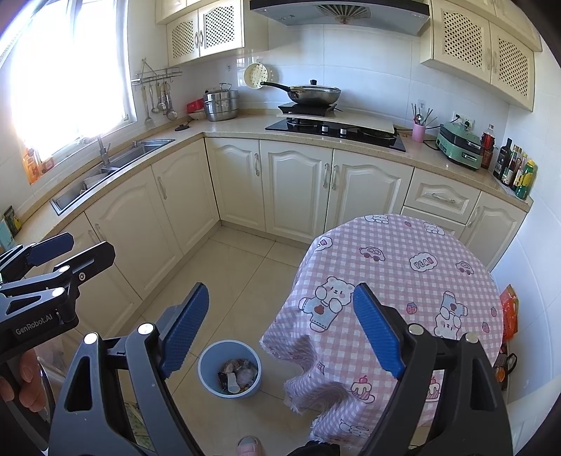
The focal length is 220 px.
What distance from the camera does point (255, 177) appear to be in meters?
1.272

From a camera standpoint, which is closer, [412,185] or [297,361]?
[297,361]

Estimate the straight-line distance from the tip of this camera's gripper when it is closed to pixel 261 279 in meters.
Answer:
1.217

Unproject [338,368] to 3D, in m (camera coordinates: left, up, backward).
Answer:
(-0.097, -0.235, -0.299)

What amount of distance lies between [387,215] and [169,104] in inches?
69.28

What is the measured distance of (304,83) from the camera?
1.279m

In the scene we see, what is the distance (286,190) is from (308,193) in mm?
126

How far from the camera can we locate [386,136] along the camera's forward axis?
103.2cm

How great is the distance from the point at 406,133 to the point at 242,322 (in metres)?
1.537

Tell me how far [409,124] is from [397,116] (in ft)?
0.328

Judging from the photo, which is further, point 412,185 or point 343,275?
point 412,185

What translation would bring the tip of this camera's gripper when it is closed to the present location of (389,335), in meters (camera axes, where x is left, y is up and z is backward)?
(-0.046, -0.010, 0.052)

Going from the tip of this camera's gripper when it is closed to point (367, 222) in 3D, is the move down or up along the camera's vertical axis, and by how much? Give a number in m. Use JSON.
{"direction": "up", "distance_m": 0.053}

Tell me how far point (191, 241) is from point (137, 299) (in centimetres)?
55.3

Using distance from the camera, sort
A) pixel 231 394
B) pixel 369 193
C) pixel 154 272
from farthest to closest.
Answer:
1. pixel 154 272
2. pixel 369 193
3. pixel 231 394

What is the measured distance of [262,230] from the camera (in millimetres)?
1524

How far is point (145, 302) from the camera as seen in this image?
107.6 centimetres

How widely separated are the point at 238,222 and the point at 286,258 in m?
0.448

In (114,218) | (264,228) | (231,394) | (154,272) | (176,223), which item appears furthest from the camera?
(264,228)

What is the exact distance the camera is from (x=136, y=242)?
954 millimetres

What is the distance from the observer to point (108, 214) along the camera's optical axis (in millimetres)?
757

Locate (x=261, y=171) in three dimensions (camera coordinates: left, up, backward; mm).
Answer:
(110, 328, -1222)

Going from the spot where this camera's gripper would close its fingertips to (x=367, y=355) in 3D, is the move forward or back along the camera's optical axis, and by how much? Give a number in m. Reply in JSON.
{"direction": "forward", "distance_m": 0.181}

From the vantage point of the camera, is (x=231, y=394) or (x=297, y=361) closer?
(x=297, y=361)

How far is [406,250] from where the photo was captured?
1.644ft

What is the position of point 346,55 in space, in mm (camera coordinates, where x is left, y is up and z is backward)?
(-435, 1133, -1036)

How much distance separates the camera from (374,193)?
1.009 meters
